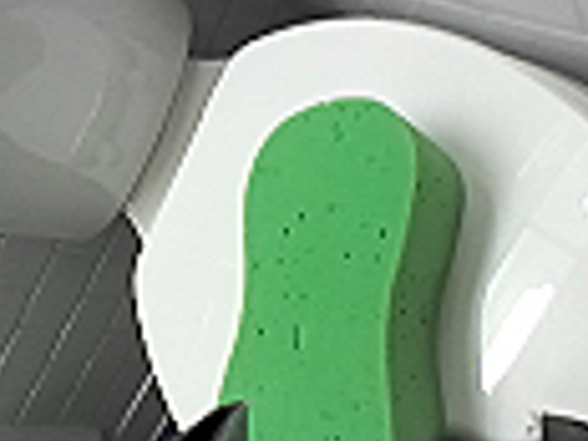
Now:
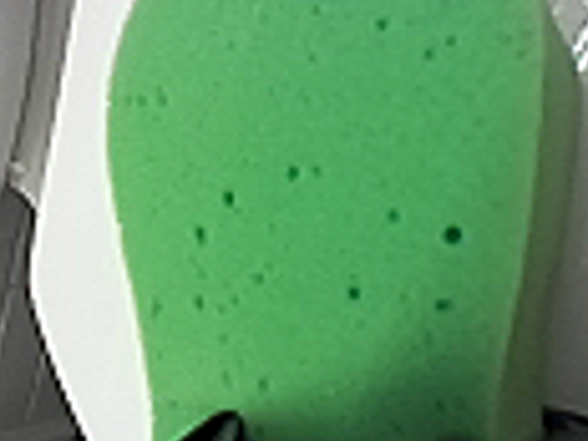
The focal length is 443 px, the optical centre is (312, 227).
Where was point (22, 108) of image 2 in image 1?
[147, 160]
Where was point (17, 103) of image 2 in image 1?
[145, 156]
